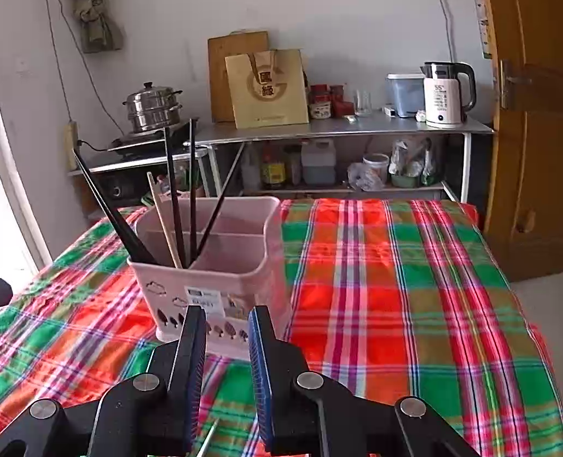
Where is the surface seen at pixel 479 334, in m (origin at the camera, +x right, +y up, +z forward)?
(0.221, -0.112, 0.310)

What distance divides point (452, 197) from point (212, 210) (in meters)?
1.26

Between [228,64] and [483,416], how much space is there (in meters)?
1.38

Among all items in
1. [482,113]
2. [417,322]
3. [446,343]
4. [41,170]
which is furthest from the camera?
[482,113]

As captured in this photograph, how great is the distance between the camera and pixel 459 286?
388mm

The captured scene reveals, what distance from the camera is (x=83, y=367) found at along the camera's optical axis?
317mm

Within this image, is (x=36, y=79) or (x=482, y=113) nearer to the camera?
(x=36, y=79)

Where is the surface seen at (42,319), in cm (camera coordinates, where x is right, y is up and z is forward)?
(-34.7, -13.7, 39.2)

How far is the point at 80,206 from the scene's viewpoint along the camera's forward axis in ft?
4.78

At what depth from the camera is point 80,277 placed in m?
0.49

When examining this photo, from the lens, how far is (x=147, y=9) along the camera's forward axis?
1401 mm

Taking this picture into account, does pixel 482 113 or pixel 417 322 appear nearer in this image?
pixel 417 322

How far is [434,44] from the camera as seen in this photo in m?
1.32

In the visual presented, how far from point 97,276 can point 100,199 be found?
242 mm

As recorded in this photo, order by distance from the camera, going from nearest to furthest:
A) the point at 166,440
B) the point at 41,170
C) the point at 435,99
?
1. the point at 166,440
2. the point at 435,99
3. the point at 41,170

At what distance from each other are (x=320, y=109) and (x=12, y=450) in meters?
1.50

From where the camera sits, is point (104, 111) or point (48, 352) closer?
point (48, 352)

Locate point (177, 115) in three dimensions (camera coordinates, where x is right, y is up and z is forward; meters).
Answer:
(-0.464, 0.527, 1.437)

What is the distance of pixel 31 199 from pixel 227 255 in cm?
133.0

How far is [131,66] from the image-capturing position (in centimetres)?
155.9

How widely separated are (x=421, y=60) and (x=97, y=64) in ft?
5.47

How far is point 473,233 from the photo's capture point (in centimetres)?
49.8

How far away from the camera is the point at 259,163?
62.45 inches
